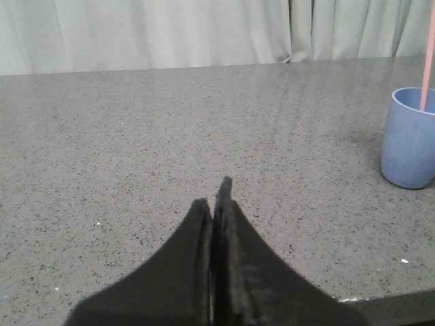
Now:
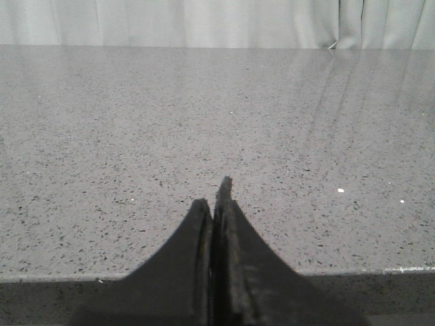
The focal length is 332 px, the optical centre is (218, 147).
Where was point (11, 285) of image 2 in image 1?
out of view
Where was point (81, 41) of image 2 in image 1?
[50, 68]
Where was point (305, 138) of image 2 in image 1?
[257, 179]
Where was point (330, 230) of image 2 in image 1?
hidden
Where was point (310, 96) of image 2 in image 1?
[263, 128]
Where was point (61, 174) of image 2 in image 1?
[58, 237]
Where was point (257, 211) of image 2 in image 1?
hidden
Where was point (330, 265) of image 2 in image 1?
hidden
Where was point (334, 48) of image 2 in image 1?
[288, 62]
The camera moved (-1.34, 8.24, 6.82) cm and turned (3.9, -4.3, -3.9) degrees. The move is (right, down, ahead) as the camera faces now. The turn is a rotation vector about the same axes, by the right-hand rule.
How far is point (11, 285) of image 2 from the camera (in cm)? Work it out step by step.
Same point in image 1: out of view, so can't triangulate
Estimated depth ≈ 18.3 cm
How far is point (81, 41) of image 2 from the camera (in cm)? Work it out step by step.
Same point in image 1: (50, 68)
Lens distortion: small
Without the rotation = (50, 68) rotated by (-3.9, 4.3, 3.9) degrees = (87, 84)
Parallax in y = 84 - 41 = 43 px
Pixels from centre = 84 - 147 = -63 px
Depth = (focal length * move down - pixels from centre * move ahead) / parallax = (332 * 8.24 - (-63) * 6.82) / 43 = (2735.68 - (-429.66)) / 43 = 3165.34 / 43 = 73.6 cm
